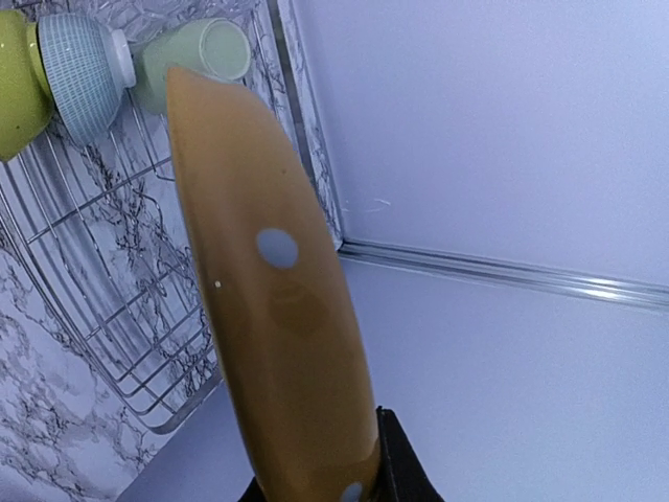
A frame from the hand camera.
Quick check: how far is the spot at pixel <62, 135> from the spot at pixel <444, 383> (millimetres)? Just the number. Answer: 538
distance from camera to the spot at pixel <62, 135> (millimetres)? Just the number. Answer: 256
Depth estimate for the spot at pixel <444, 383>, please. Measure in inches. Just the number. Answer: 18.1
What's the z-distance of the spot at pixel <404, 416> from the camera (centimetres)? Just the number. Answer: 42.8
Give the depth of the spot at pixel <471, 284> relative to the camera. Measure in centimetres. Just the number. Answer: 61.0
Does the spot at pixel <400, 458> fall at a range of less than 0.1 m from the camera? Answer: Yep
